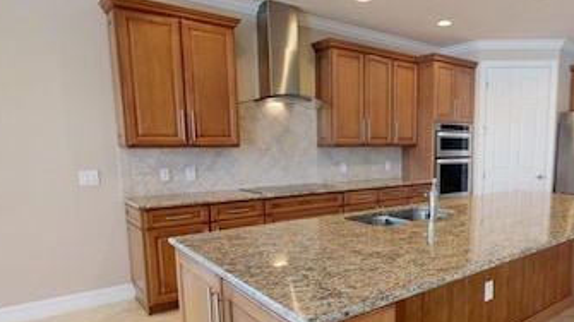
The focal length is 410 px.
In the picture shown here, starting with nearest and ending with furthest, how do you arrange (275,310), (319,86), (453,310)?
1. (275,310)
2. (453,310)
3. (319,86)

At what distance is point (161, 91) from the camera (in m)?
3.64

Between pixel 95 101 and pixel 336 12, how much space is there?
232cm

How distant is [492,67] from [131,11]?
13.2ft

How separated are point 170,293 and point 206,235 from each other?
1526 millimetres

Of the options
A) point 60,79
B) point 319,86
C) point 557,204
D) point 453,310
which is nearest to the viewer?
point 453,310

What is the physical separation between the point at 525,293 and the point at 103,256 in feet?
10.9

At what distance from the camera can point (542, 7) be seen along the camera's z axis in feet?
12.1

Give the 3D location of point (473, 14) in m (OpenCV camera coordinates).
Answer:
(1.93, -1.51, 4.05)

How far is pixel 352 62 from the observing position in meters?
4.52

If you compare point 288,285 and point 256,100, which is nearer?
point 288,285

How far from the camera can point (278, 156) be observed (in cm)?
448

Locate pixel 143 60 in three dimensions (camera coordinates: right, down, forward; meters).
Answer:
(-1.01, -0.74, 3.57)

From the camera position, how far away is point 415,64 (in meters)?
4.91

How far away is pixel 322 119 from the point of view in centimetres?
462

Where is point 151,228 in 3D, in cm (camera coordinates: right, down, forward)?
(-95, 52, 337)

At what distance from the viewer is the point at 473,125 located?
507 cm

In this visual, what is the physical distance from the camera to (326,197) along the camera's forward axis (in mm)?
3974

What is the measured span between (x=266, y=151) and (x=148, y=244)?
5.00 feet

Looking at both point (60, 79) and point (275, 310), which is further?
point (60, 79)

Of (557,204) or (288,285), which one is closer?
(288,285)

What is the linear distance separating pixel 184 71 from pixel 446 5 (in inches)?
96.2

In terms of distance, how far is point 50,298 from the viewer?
3.63 metres
